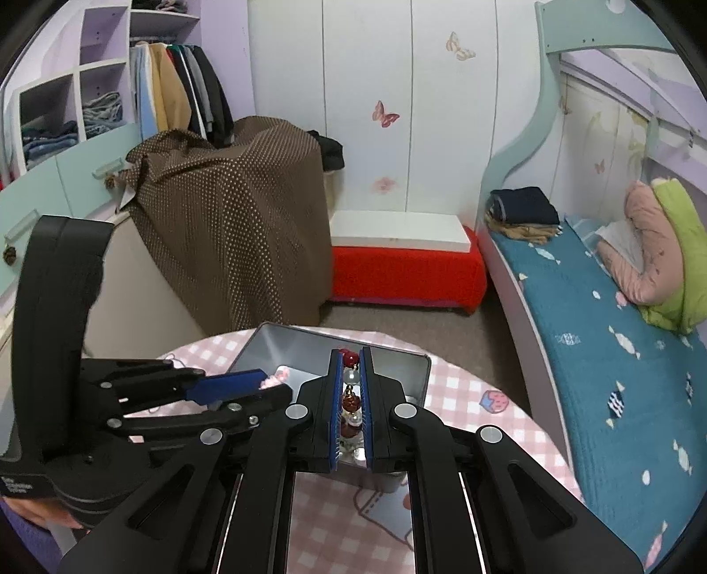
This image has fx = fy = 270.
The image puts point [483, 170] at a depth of 1.15 metres.
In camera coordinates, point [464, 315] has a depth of 1.30 metres.
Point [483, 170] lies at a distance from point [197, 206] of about 1.27 metres.
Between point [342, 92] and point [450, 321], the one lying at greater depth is point [450, 321].
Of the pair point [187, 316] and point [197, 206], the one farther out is point [187, 316].
